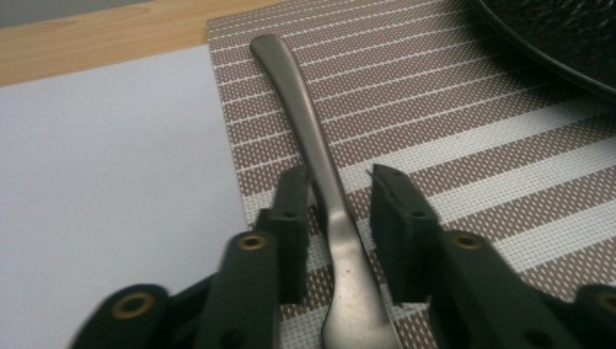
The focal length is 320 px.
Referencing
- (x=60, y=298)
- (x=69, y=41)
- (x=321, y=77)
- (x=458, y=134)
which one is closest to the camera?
(x=60, y=298)

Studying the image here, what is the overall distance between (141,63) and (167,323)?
14.7 cm

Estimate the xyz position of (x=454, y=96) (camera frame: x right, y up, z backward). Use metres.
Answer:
(0.065, 0.035, -0.141)

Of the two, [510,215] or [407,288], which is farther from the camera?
[510,215]

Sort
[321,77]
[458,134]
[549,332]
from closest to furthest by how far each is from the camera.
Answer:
[549,332], [458,134], [321,77]

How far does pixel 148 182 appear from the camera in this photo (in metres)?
0.122

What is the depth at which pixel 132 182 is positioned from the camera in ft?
0.400

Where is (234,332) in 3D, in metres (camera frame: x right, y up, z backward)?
(-0.011, -0.024, -0.048)

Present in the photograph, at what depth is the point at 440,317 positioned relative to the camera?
6.5cm

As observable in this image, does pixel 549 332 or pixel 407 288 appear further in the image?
pixel 407 288

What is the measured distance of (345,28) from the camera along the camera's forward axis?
0.562ft

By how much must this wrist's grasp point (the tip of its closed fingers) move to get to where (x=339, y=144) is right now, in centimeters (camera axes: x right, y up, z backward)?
(0.3, 1.9, -1.5)

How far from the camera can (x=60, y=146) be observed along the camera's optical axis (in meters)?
0.133

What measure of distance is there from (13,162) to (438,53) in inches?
7.73

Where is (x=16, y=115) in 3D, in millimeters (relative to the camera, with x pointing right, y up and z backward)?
(-133, 27, -143)

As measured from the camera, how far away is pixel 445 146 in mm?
126

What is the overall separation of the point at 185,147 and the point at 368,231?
3.20 inches

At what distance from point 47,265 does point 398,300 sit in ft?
0.373

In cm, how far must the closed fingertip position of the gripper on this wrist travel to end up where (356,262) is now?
2.6

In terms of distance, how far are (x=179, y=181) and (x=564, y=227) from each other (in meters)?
0.139

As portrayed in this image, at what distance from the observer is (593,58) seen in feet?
0.410

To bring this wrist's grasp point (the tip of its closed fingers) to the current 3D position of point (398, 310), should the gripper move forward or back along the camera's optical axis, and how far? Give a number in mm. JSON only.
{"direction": "back", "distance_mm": 19}

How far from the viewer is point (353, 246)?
0.097m

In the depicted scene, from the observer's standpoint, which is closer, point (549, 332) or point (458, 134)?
point (549, 332)

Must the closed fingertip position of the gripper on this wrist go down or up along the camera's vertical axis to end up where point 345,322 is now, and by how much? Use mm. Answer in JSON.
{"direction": "down", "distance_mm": 35}

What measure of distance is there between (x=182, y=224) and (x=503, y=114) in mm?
137

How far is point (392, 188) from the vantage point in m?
0.082
